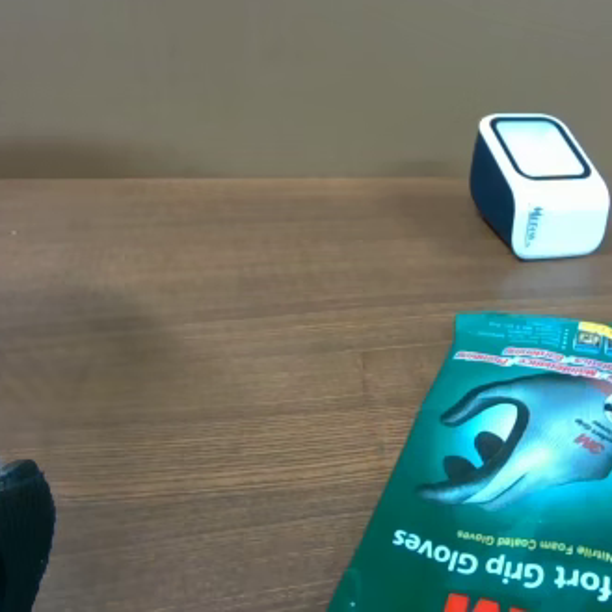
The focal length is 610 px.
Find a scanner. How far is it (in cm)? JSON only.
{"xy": [538, 185], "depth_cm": 48.0}
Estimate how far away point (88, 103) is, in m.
0.539
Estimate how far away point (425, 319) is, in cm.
41.9
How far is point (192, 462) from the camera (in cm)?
30.0
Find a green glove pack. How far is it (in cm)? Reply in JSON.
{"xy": [549, 445], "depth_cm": 28.9}
